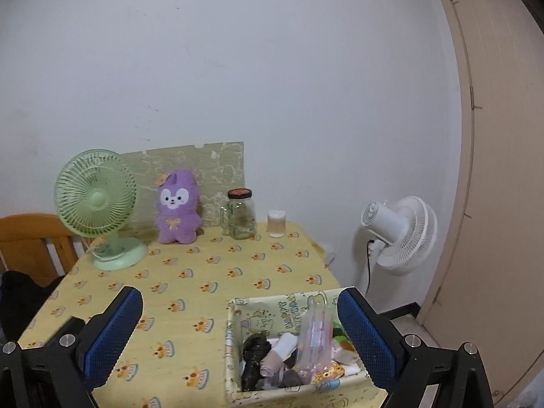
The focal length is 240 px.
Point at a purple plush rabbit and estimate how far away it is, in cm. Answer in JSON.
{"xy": [177, 207], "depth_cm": 68.1}
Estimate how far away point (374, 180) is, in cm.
79.8
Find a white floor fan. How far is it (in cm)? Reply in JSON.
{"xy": [399, 230], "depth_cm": 66.2}
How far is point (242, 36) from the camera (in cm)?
58.3
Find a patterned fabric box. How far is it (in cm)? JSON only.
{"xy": [292, 393], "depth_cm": 18.5}
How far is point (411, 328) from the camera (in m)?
1.053
